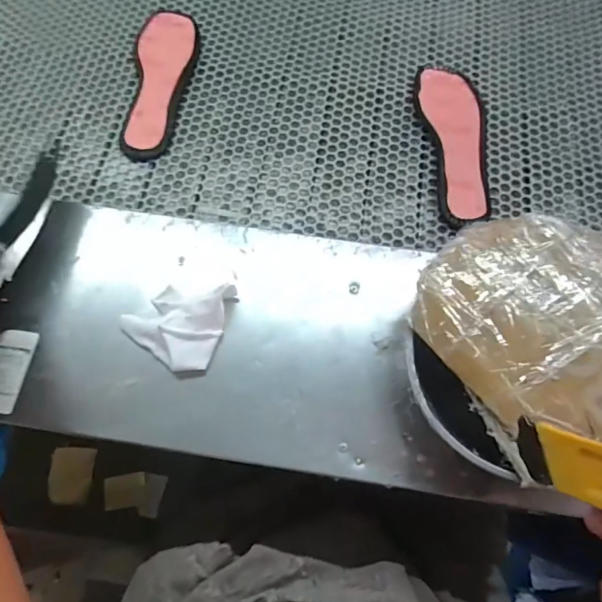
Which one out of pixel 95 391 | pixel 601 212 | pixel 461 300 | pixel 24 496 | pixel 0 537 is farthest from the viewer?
pixel 24 496

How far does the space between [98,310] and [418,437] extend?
1.106 feet

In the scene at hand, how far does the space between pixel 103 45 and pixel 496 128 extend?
1.813 feet

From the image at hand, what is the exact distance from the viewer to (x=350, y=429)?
0.434 meters

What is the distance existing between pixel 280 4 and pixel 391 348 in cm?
54.7

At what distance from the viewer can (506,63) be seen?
0.645m

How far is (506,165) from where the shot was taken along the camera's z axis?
578 millimetres

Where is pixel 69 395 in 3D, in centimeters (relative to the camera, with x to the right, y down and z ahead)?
(-22.1, 9.0, 44.3)

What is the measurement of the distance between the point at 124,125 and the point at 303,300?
1.128ft

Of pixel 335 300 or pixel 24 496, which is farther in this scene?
pixel 24 496

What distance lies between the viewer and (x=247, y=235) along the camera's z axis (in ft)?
1.673

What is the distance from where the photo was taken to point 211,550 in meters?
0.496

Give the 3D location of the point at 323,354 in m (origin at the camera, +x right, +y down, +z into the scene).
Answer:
(0.022, 0.053, 0.460)

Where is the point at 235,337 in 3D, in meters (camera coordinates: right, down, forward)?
(-0.065, 0.037, 0.465)

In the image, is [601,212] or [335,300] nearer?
[335,300]

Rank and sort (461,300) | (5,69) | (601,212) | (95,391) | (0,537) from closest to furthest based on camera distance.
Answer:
(0,537) < (461,300) < (95,391) < (601,212) < (5,69)

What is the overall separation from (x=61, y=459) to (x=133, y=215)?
0.813 meters

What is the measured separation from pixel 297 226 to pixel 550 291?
273 mm

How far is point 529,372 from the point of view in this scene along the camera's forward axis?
15.01 inches

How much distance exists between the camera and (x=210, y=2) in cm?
68.5

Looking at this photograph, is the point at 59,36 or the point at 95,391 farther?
the point at 59,36

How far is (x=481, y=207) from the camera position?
0.537 meters

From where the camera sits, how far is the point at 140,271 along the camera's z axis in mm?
488
